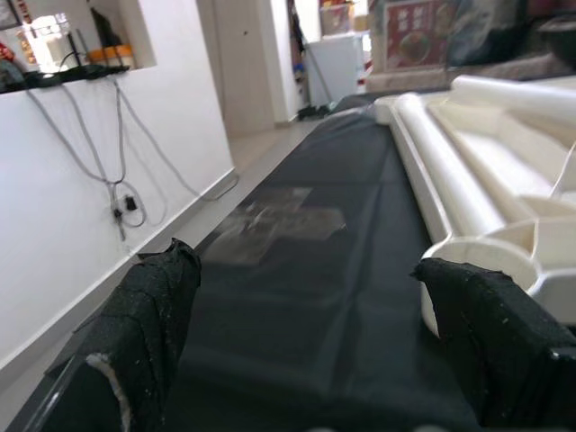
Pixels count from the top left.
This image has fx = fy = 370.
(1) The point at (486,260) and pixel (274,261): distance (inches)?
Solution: It comes to 5.5 in.
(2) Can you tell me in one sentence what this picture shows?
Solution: A gripper's two dark, tape-wrapped fingers reach over a black-covered surface in a room, with a pale, divided structure on the right and cables hanging along a wall on the left.
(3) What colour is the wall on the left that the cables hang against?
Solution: The wall is white.
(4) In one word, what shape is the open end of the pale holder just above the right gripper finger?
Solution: Round
